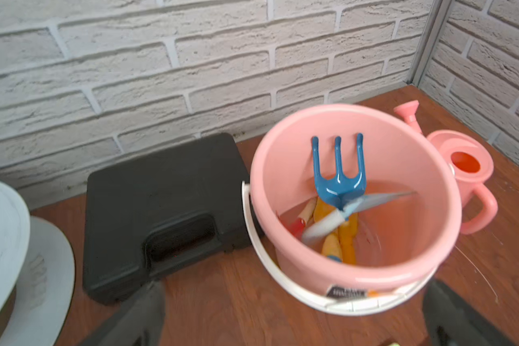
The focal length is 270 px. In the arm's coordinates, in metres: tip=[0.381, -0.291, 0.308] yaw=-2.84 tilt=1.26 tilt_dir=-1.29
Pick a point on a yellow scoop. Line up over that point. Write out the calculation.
Yellow scoop: pixel (345, 235)
Spot straight below the gripper: below the image
Offset right in the image ~ 0.089 m
Offset up in the image ~ 0.148 m
Image right, in the arm's axes = (cos(yaw), sin(yaw)) = (cos(-2.84), sin(-2.84)) = (-0.955, -0.297)
Image up, in the arm's axes = (-sin(yaw), cos(yaw)) = (0.297, -0.955)
Move = offset right * image right + offset up * image up = 0.089 * (-0.955, -0.297) + 0.148 * (0.297, -0.955) = (-0.041, -0.168) m
New position = tip + move = (0.381, -0.291) + (-0.041, -0.168) = (0.340, -0.459) m
Distance to move = sqrt((-0.041)**2 + (-0.168)**2) = 0.173 m
Lined up already (within 0.02 m)? 0.173 >= 0.02, so no
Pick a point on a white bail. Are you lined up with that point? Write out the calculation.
White bail: pixel (249, 218)
Spot straight below the gripper: below the image
Offset right in the image ~ -0.038 m
Offset up in the image ~ 0.110 m
Image right, in the arm's axes = (cos(yaw), sin(yaw)) = (cos(-2.84), sin(-2.84)) = (-0.955, -0.297)
Image up, in the arm's axes = (-sin(yaw), cos(yaw)) = (0.297, -0.955)
Move = offset right * image right + offset up * image up = -0.038 * (-0.955, -0.297) + 0.110 * (0.297, -0.955) = (0.069, -0.094) m
New position = tip + move = (0.381, -0.291) + (0.069, -0.094) = (0.450, -0.385) m
Distance to move = sqrt(0.069**2 + (-0.094)**2) = 0.117 m
Lined up (within 0.02 m)? 0.117 >= 0.02, so no
